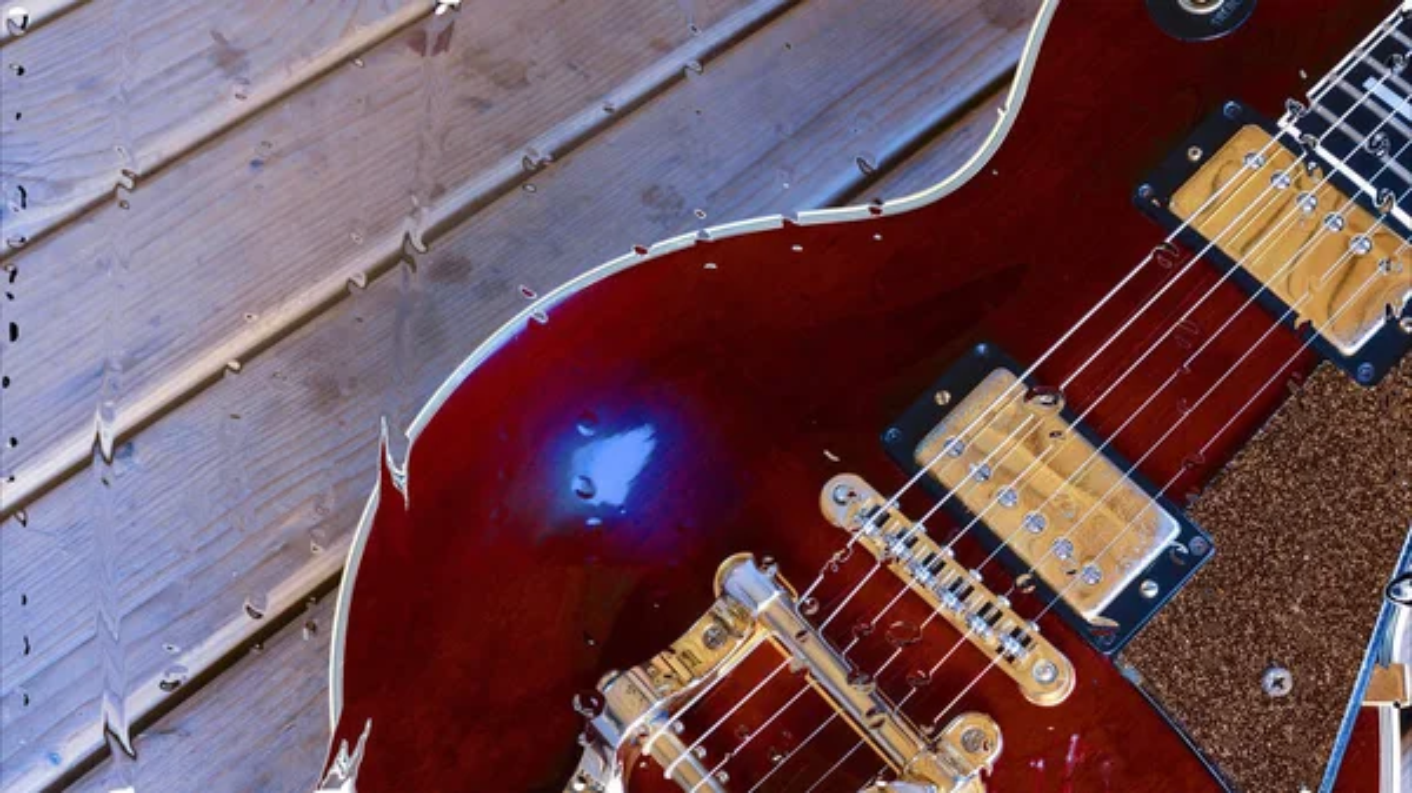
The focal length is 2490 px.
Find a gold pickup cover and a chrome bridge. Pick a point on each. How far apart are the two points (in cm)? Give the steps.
Gold pickup cover: pixel (1048, 492), depth ≈ 69.5 cm
Chrome bridge: pixel (951, 589), depth ≈ 68.3 cm
Difference in the image plane ≈ 3.8 cm
Depth difference = 69.5 - 68.3 = 1.2 cm
Straight-line distance = √(difference in the image plane² + depth difference²) = √(3.8² + 1.2²) = 4.0 cm
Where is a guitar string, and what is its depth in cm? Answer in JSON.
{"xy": [1314, 100], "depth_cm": 74.0}
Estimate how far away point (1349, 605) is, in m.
0.687
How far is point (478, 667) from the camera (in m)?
0.674
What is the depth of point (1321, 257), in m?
0.722
